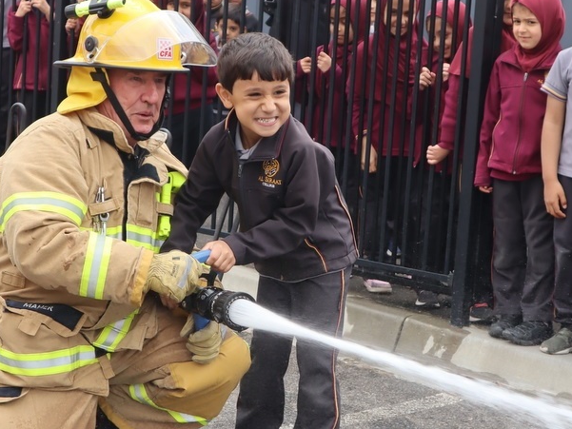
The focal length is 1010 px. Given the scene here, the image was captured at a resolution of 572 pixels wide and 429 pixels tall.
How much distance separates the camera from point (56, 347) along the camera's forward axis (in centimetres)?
331

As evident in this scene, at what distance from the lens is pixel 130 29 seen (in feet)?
11.2

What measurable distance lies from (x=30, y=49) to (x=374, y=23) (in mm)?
3294

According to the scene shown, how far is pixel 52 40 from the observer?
7.75 meters

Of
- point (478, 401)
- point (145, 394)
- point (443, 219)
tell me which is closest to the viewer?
point (145, 394)

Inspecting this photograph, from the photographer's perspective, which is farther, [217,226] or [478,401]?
[217,226]

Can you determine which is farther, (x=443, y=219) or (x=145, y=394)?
(x=443, y=219)

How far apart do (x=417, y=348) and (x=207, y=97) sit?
249 centimetres

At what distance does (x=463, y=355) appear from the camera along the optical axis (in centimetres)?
546

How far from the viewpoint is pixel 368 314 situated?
5951mm

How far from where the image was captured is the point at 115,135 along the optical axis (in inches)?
136

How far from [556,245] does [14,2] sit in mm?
4971

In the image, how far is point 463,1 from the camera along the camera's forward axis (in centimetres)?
818

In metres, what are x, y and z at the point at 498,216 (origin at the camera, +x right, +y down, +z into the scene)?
(1.17, 0.01, 5.58)

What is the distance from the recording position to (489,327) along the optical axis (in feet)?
18.6

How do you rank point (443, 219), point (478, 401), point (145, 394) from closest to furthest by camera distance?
1. point (145, 394)
2. point (478, 401)
3. point (443, 219)

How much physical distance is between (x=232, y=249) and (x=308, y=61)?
323 cm

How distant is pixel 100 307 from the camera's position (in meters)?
3.40

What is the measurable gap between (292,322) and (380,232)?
2.56 meters

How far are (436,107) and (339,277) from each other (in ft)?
7.75

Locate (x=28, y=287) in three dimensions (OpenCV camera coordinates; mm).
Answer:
(-847, 241, 3341)

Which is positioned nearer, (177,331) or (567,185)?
(177,331)

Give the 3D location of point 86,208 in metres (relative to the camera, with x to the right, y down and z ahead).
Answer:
(-0.65, -0.02, 3.29)
